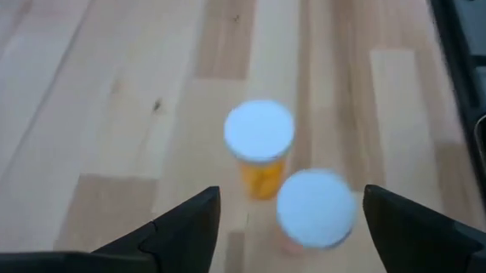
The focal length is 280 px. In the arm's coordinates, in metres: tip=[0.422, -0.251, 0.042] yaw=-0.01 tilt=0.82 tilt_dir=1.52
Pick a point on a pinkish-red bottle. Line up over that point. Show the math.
Pinkish-red bottle: pixel (315, 207)
Going straight down, the gripper lands at: (292, 198)
Error right in the picture ≈ 0.006 m
Error up in the picture ≈ -0.008 m
Picture right, in the arm's axes = (cos(yaw), sin(yaw)) = (cos(-0.01), sin(-0.01)) = (1.000, -0.010)
Picture up, in the arm's axes = (-sin(yaw), cos(yaw)) = (0.010, 1.000)
Move = error right × picture right + error up × picture up = 0.006 × (1.000, -0.010) + (-0.008) × (0.010, 1.000) = (0.006, -0.008) m
New position = tip + move = (0.422, -0.251) + (0.006, -0.008) = (0.428, -0.259) m
Length of the move = √(0.006² + (-0.008)²) = 0.010 m
Lined up before moving (within 0.02 m)? 0.010 < 0.02, so yes
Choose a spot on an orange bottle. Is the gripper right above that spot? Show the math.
Orange bottle: pixel (260, 140)
Going straight down, the gripper lands at: (292, 198)
Error right in the picture ≈ -0.013 m
Error up in the picture ≈ 0.017 m
Picture right, in the arm's axes = (cos(yaw), sin(yaw)) = (cos(-0.01), sin(-0.01)) = (1.000, -0.010)
Picture up, in the arm's axes = (-sin(yaw), cos(yaw)) = (0.010, 1.000)
Move = error right × picture right + error up × picture up = -0.013 × (1.000, -0.010) + 0.017 × (0.010, 1.000) = (-0.013, 0.017) m
New position = tip + move = (0.422, -0.251) + (-0.013, 0.017) = (0.409, -0.234) m
Length of the move = √((-0.013)² + 0.017²) = 0.021 m
Lined up (within 0.02 m)? 0.021 ≥ 0.02, so no
